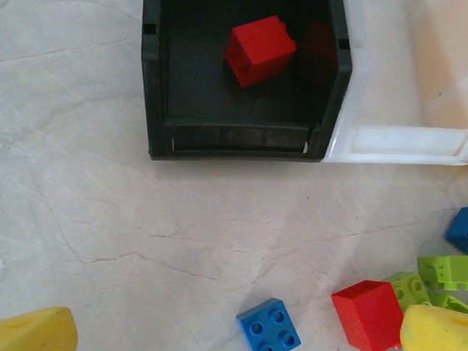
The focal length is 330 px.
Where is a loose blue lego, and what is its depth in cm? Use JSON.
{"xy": [269, 331], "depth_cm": 21.0}
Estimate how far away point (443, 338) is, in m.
0.08
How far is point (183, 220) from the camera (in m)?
0.23
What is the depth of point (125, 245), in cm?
22.5
